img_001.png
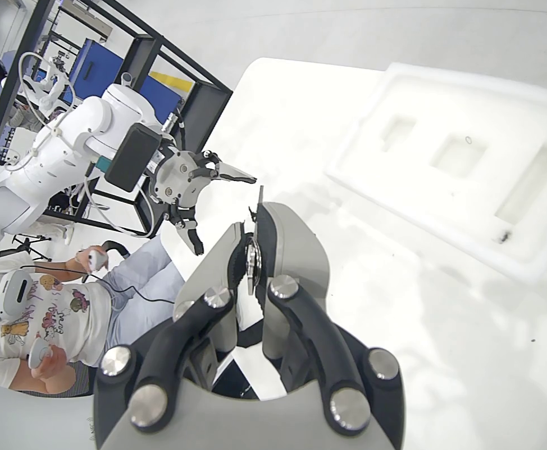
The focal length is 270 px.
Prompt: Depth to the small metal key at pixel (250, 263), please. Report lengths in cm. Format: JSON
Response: {"answer_cm": 11.3}

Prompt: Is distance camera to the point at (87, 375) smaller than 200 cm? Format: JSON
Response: {"answer": true}

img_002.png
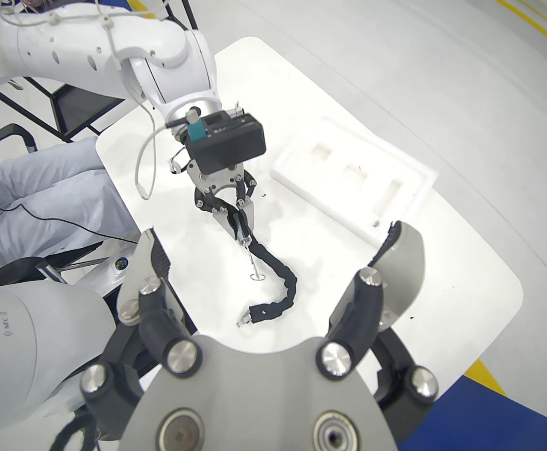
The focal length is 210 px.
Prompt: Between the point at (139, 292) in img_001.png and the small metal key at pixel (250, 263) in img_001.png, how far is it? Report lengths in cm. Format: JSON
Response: {"answer_cm": 95.3}

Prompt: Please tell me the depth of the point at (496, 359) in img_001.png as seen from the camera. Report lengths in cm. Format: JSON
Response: {"answer_cm": 29.6}

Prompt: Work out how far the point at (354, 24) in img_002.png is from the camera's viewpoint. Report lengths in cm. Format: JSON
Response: {"answer_cm": 137.9}

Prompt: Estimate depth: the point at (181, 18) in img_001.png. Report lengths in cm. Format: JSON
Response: {"answer_cm": 241.5}

